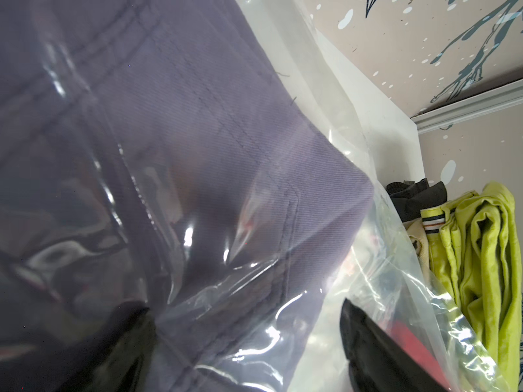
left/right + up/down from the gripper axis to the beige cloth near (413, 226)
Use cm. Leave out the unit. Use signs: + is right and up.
[22.1, -8.3]

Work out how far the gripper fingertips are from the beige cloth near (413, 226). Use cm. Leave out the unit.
29.7

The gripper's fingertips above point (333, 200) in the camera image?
no

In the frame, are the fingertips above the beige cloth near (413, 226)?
no

